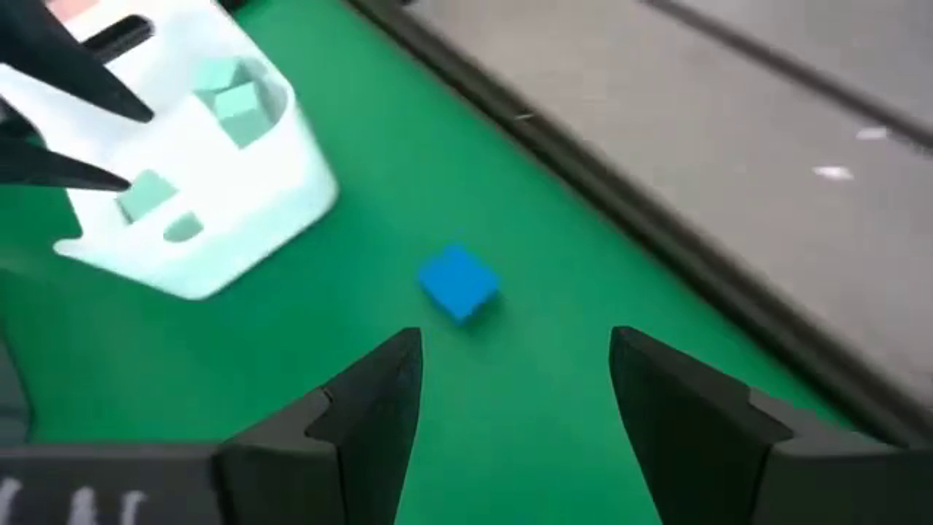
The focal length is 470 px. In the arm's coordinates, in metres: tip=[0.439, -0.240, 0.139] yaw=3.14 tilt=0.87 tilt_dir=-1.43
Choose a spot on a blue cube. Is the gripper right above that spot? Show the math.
Blue cube: pixel (458, 282)
Where the gripper would land: (538, 436)
Error right in the picture ≈ -0.035 m
Error up in the picture ≈ 0.075 m
Picture right, in the arm's axes = (cos(yaw), sin(yaw)) = (cos(3.14), sin(3.14)) = (-1.000, 0.002)
Picture up, in the arm's axes = (-sin(yaw), cos(yaw)) = (-0.002, -1.000)
Move = error right × picture right + error up × picture up = -0.035 × (-1.000, 0.002) + 0.075 × (-0.002, -1.000) = (0.035, -0.075) m
Target = tip + move = (0.439, -0.240) + (0.035, -0.075) = (0.474, -0.315) m
Length of the move = √(0.035² + (-0.075)²) = 0.083 m
Lined up (within 0.02 m)? 0.083 ≥ 0.02, so no
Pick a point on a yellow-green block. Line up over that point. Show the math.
Yellow-green block: pixel (150, 190)
Where the gripper would land: (538, 436)
Error right in the picture ≈ -0.247 m
Error up in the picture ≈ 0.162 m
Picture right, in the arm's axes = (cos(yaw), sin(yaw)) = (cos(3.14), sin(3.14)) = (-1.000, 0.002)
Picture up, in the arm's axes = (-sin(yaw), cos(yaw)) = (-0.002, -1.000)
Move = error right × picture right + error up × picture up = -0.247 × (-1.000, 0.002) + 0.162 × (-0.002, -1.000) = (0.247, -0.162) m
Target = tip + move = (0.439, -0.240) + (0.247, -0.162) = (0.686, -0.402) m
Length of the move = √(0.247² + (-0.162)²) = 0.295 m
Lined up already (within 0.02 m)? 0.295 ≥ 0.02, so no
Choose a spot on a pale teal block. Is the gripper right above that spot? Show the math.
Pale teal block: pixel (241, 114)
Where the gripper would land: (538, 436)
Error right in the picture ≈ -0.183 m
Error up in the picture ≈ 0.208 m
Picture right, in the arm's axes = (cos(yaw), sin(yaw)) = (cos(3.14), sin(3.14)) = (-1.000, 0.002)
Picture up, in the arm's axes = (-sin(yaw), cos(yaw)) = (-0.002, -1.000)
Move = error right × picture right + error up × picture up = -0.183 × (-1.000, 0.002) + 0.208 × (-0.002, -1.000) = (0.183, -0.208) m
Target = tip + move = (0.439, -0.240) + (0.183, -0.208) = (0.622, -0.448) m
Length of the move = √(0.183² + (-0.208)²) = 0.277 m
Lined up (within 0.02 m)? 0.277 ≥ 0.02, so no
